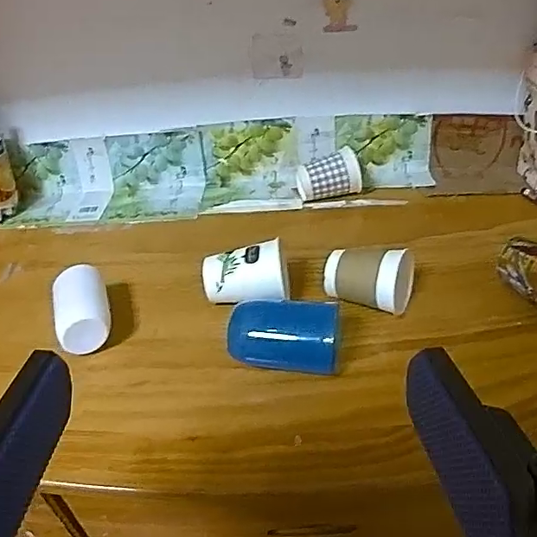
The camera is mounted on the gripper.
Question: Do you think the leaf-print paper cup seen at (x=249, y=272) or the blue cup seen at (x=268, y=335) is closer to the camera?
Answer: blue cup

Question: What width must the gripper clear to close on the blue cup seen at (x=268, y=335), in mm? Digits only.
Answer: 64

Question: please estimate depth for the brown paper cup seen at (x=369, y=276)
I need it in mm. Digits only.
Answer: 534

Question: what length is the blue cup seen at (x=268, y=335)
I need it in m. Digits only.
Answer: 0.101

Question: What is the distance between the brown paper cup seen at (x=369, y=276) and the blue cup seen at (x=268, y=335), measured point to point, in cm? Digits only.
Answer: 12.9

